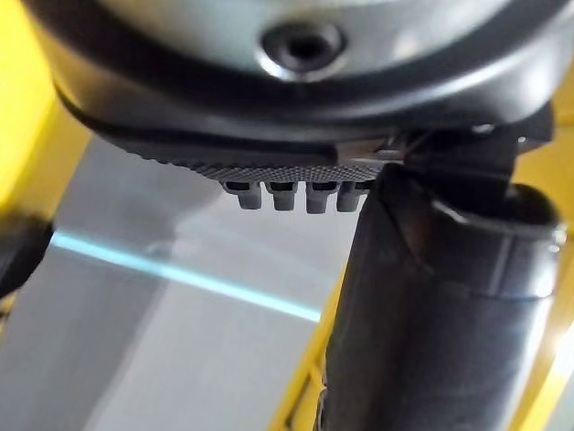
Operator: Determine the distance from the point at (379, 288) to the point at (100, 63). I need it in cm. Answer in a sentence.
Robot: distance from the point at (379, 288) to the point at (100, 63) is roughly 6.6 cm
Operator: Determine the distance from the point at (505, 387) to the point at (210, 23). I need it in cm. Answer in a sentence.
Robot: distance from the point at (505, 387) to the point at (210, 23) is roughly 8.0 cm
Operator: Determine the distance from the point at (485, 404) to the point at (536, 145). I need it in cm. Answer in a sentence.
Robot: distance from the point at (485, 404) to the point at (536, 145) is roughly 5.1 cm
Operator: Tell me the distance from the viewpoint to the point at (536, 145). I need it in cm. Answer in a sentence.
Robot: The point at (536, 145) is at a depth of 5.1 cm.
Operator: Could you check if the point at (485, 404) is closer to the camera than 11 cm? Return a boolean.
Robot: True
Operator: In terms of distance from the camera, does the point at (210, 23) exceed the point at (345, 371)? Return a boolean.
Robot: False
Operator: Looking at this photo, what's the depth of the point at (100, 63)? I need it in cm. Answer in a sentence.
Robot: The scene depth at the point at (100, 63) is 4.8 cm.
